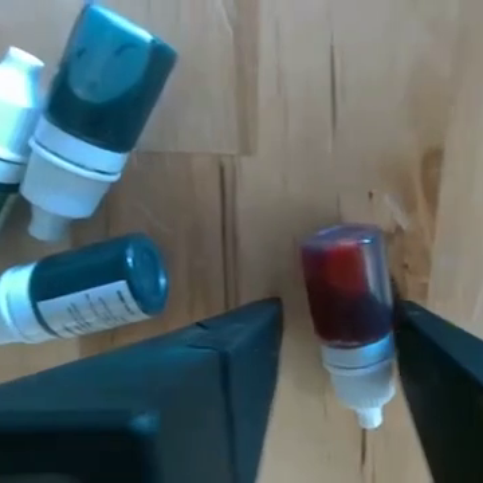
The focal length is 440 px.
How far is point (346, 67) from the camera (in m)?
0.094
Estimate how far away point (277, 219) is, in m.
0.101
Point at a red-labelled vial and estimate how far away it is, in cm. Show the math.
Position in the image: (344, 259)
Endpoints: (315, 332), (391, 321)
Apparent span = sqrt((391 - 315)**2 + (332 - 321)**2) = 77 px
Real span ~ 1.6 cm
Distance from the camera = focal length * real span / apparent span = 440 * 1.6 / 77 = 9.1 cm
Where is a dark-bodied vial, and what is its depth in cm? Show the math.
Position in the image: (91, 289)
Endpoints: (43, 259), (64, 337)
Apparent span = sqrt((64 - 43)**2 + (337 - 259)**2) = 81 px
Real span ~ 1.7 cm
Distance from the camera = focal length * real span / apparent span = 440 * 1.7 / 81 = 9.2 cm
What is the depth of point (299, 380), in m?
0.111
